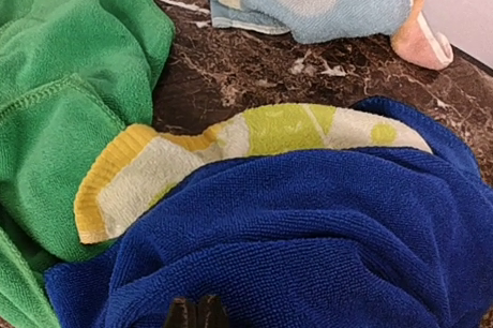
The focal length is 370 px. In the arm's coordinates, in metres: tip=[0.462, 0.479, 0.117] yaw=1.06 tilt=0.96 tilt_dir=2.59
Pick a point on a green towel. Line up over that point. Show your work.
Green towel: pixel (45, 57)
Where the gripper would land: (186, 311)
Gap right in the picture ≈ -0.090 m
Gap up in the picture ≈ 0.140 m
Picture right, in the arm's axes = (cos(yaw), sin(yaw)) = (cos(1.06), sin(1.06)) = (0.489, 0.872)
Picture up, in the arm's axes = (-sin(yaw), cos(yaw)) = (-0.872, 0.489)
Move = gap right × picture right + gap up × picture up = -0.090 × (0.489, 0.872) + 0.140 × (-0.872, 0.489) = (-0.166, -0.010) m
Goal = tip + move = (0.462, 0.479) + (-0.166, -0.010) = (0.296, 0.469) m
Length of the move = √((-0.166)² + (-0.010)²) = 0.166 m
Already lined up (within 0.02 m)? 0.166 ≥ 0.02, so no
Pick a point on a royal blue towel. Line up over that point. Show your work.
Royal blue towel: pixel (357, 264)
Where the gripper would land: (186, 311)
Gap right in the picture ≈ 0.054 m
Gap up in the picture ≈ 0.012 m
Picture right, in the arm's axes = (cos(yaw), sin(yaw)) = (cos(1.06), sin(1.06)) = (0.489, 0.872)
Picture up, in the arm's axes = (-sin(yaw), cos(yaw)) = (-0.872, 0.489)
Move = gap right × picture right + gap up × picture up = 0.054 × (0.489, 0.872) + 0.012 × (-0.872, 0.489) = (0.016, 0.053) m
Goal = tip + move = (0.462, 0.479) + (0.016, 0.053) = (0.478, 0.532) m
Length of the move = √(0.016² + 0.053²) = 0.055 m
Already lined up (within 0.02 m)? 0.055 ≥ 0.02, so no
